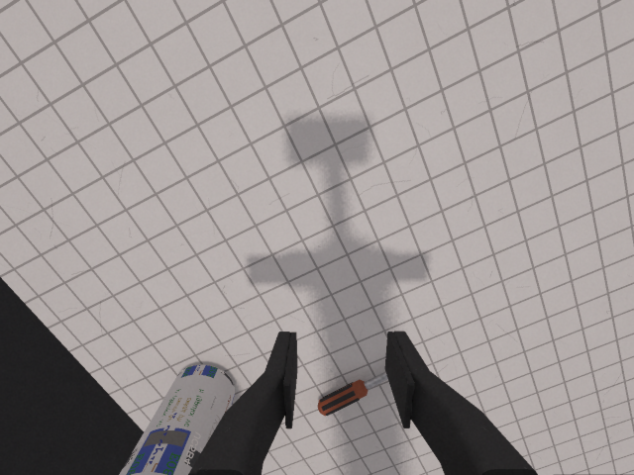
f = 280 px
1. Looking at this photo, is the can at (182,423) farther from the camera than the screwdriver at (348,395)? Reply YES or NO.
NO
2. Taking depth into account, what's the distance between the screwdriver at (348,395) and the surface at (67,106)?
29.8 centimeters
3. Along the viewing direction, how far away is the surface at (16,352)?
44.5 centimeters
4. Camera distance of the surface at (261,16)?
17.0 centimeters
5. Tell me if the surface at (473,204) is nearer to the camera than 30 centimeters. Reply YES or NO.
YES
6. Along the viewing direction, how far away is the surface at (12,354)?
43.9 centimeters
